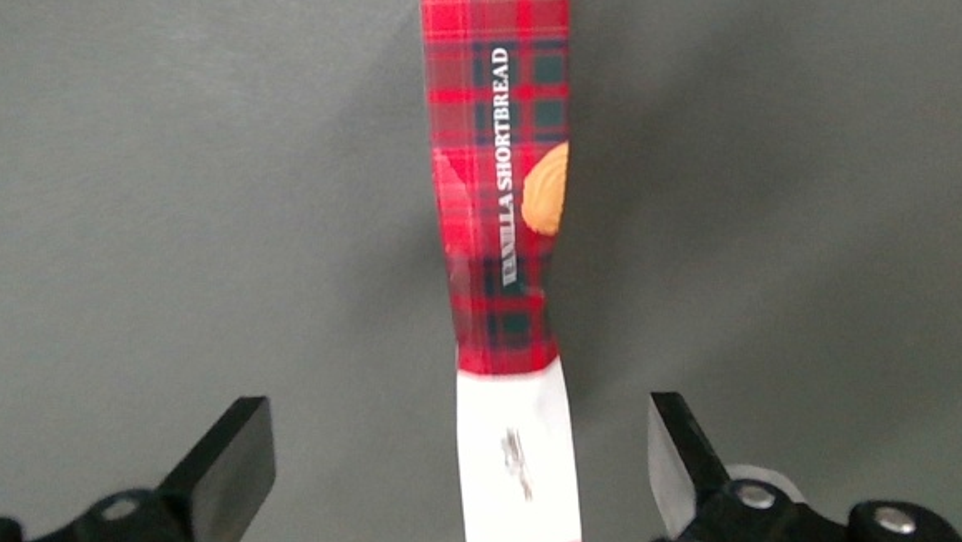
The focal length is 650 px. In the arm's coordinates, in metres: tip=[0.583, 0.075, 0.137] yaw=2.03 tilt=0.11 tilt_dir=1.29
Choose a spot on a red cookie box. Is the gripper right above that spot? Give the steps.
Red cookie box: pixel (509, 266)
Spot straight below the gripper: (453, 322)
Gap right in the picture ≈ 0.018 m
Gap up in the picture ≈ 0.020 m
Picture right, in the arm's axes = (cos(yaw), sin(yaw)) = (cos(2.03), sin(2.03)) = (-0.443, 0.896)
Picture up, in the arm's axes = (-sin(yaw), cos(yaw)) = (-0.896, -0.443)
Move = gap right × picture right + gap up × picture up = 0.018 × (-0.443, 0.896) + 0.020 × (-0.896, -0.443) = (-0.026, 0.007) m
New position = tip + move = (0.583, 0.075) + (-0.026, 0.007) = (0.557, 0.082) m
Distance to move = √((-0.026)² + 0.007²) = 0.027 m
Lined up (within 0.02 m)? 0.027 ≥ 0.02, so no
